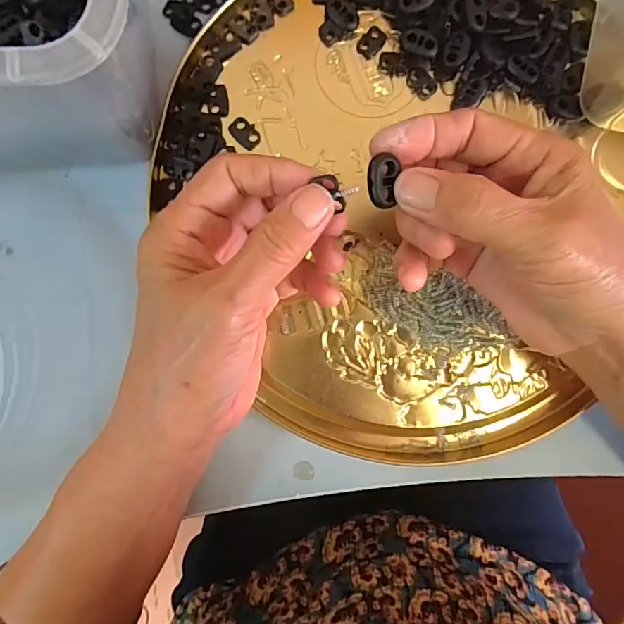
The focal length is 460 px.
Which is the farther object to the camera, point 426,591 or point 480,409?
point 426,591

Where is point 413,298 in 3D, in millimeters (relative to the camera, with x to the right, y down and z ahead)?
(58, -8, 260)

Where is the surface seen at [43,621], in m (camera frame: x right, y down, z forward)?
(-0.119, 0.137, 0.211)

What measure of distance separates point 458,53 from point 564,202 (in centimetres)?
13.8

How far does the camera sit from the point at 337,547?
0.35 meters

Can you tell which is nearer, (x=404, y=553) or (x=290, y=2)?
(x=290, y=2)

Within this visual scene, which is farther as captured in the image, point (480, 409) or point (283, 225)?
point (480, 409)

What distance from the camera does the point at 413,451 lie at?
268mm

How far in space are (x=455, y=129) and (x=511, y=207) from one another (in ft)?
0.15

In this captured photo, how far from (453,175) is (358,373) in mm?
131

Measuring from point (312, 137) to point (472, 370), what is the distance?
6.53 inches

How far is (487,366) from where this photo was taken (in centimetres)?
26.8

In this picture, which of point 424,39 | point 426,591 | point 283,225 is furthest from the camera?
point 426,591

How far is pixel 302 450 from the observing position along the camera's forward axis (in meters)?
0.27

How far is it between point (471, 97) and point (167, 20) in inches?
7.25

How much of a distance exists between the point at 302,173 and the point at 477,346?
5.80 inches

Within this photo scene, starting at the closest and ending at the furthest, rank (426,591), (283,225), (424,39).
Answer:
1. (283,225)
2. (424,39)
3. (426,591)

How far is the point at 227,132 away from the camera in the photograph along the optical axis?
26.5 centimetres

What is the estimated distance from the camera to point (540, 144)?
18.5cm

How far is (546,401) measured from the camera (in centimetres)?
26.7

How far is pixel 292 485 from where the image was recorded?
26.7 cm

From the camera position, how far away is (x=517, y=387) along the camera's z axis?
0.27 m

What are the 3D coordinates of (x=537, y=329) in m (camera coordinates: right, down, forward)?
(0.103, 0.008, 0.207)
